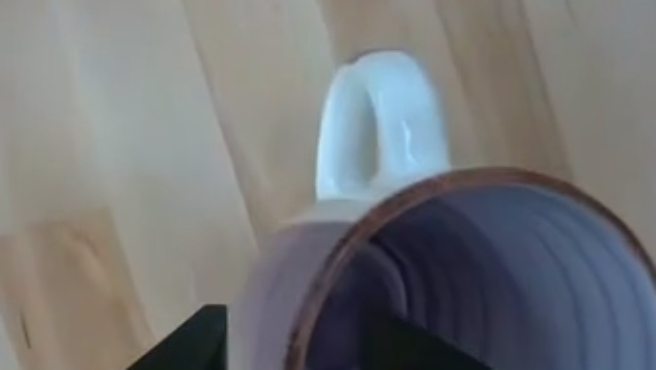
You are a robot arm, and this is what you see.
<question>I'd like the distance from the camera to the pale handle @ (x=376, y=121).
A: 15.3 centimetres
B: 30.2 centimetres</question>
<answer>A: 15.3 centimetres</answer>
<question>What is the depth value of pixel (x=178, y=246)?
A: 9.4 centimetres
B: 4.4 centimetres
C: 2.0 centimetres
D: 20.5 centimetres</question>
<answer>D: 20.5 centimetres</answer>
<question>How far away does pixel (x=256, y=256) sit from the point where this was shot?
A: 21.3 centimetres
B: 185.9 centimetres
C: 90.3 centimetres
D: 43.9 centimetres</question>
<answer>A: 21.3 centimetres</answer>
<question>what's the real distance the pale handle @ (x=376, y=121) to pixel (x=256, y=256)
A: 15.9 centimetres
B: 8.0 centimetres</question>
<answer>B: 8.0 centimetres</answer>
<question>What's the camera depth reading for pixel (x=598, y=157)?
A: 26.1 centimetres
B: 43.3 centimetres
C: 15.7 centimetres</question>
<answer>A: 26.1 centimetres</answer>
<question>Distance of pixel (x=246, y=105) from the lens?
A: 31.5 centimetres
B: 21.5 centimetres</question>
<answer>B: 21.5 centimetres</answer>
